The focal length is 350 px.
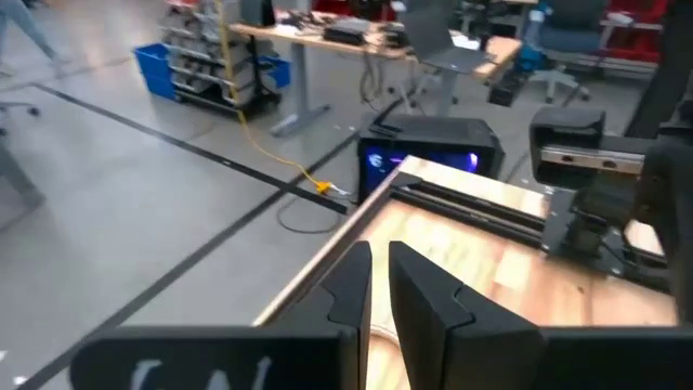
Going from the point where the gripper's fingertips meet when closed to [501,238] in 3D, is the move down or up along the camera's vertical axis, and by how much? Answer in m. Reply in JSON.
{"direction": "down", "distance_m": 0.059}

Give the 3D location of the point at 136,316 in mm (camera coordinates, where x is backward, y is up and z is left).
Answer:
(-1504, -514, 920)

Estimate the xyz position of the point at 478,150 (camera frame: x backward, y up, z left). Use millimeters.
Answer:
(-1317, 181, -484)

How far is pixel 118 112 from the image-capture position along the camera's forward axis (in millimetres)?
3211

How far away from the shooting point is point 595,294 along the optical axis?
0.563 m

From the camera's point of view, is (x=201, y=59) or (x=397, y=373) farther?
(x=201, y=59)

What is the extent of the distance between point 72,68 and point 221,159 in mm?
3133

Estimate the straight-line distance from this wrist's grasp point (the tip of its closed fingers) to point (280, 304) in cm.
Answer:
46.6

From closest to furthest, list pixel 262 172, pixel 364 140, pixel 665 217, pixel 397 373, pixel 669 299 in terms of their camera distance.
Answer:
pixel 665 217, pixel 397 373, pixel 669 299, pixel 364 140, pixel 262 172

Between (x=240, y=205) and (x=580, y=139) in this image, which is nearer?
(x=580, y=139)

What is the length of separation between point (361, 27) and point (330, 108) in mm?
1209

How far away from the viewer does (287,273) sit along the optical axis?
171.6 centimetres

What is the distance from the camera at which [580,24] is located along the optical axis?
120.41 inches

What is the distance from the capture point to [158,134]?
112.56 inches

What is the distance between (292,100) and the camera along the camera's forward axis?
3434 millimetres

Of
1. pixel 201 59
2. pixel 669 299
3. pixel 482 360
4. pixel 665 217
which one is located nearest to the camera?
pixel 482 360

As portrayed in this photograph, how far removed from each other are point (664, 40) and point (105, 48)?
606.1 centimetres

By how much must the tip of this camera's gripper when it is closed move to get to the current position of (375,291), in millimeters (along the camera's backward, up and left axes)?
(-460, -133, -32)

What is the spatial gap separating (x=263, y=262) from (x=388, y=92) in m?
2.234

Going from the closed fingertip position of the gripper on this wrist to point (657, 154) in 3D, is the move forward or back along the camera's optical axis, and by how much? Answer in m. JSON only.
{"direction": "forward", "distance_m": 0.052}

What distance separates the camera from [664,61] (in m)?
0.430

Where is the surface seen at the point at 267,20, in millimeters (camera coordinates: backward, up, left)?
(-2429, 1242, 568)

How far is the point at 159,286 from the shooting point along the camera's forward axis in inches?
64.69

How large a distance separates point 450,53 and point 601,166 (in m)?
1.893

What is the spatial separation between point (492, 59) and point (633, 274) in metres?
1.539

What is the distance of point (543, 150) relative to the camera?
20.6cm

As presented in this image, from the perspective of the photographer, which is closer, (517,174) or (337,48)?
(337,48)
